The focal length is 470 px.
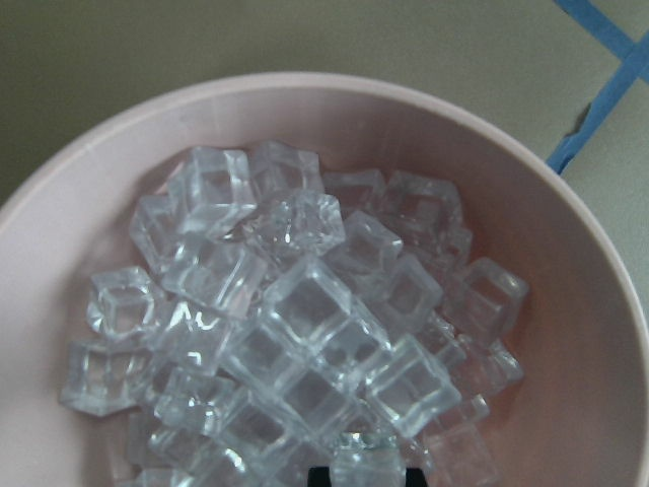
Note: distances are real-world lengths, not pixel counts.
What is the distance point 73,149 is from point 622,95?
0.23 m

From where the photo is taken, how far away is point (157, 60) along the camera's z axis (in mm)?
201

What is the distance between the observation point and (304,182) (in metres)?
0.17

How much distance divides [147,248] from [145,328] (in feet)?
0.09

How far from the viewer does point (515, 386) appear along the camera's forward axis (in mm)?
188

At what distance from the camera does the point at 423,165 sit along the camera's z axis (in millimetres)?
158

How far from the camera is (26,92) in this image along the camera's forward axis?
19.9 centimetres

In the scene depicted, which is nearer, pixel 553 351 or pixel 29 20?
pixel 553 351

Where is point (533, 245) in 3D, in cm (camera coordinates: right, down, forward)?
(6.7, 0.1, 15.2)

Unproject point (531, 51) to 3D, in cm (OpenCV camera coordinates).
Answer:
(9.3, -8.6, 21.0)

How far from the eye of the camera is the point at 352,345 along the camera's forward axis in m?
0.16

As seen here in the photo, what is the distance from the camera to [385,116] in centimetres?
12.9

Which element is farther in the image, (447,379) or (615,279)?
(447,379)

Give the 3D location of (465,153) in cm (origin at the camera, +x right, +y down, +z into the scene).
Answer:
(4.0, -2.5, 13.5)

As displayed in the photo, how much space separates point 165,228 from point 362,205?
0.230ft

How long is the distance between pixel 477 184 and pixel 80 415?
16.6 cm

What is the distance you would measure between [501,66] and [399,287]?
116mm

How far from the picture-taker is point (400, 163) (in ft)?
0.54

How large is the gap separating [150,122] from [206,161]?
0.04 m

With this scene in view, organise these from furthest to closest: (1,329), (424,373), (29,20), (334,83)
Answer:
(29,20) → (424,373) → (1,329) → (334,83)

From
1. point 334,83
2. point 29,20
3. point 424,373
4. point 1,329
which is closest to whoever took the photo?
point 334,83

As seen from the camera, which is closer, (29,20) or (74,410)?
(74,410)

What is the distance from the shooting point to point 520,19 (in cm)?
20.8
